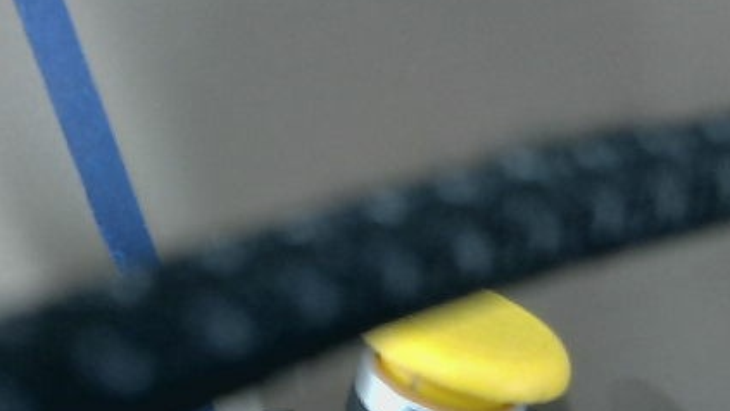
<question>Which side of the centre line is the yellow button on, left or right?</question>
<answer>Right</answer>
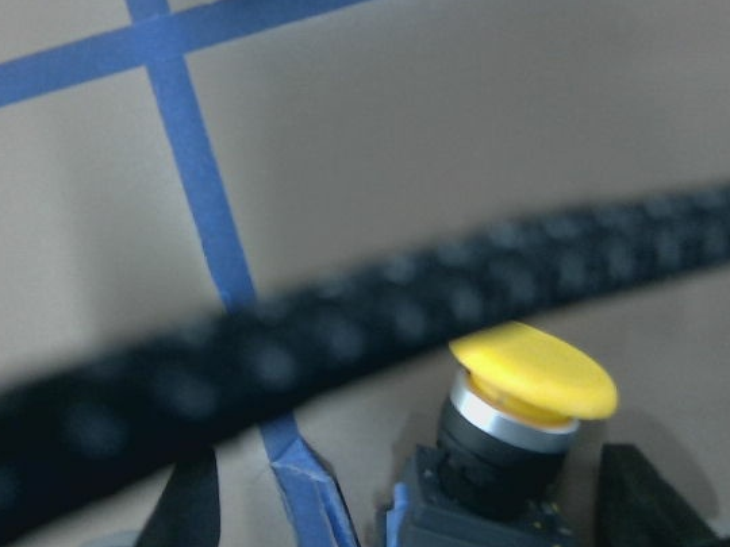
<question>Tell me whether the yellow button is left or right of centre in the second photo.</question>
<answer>Right</answer>
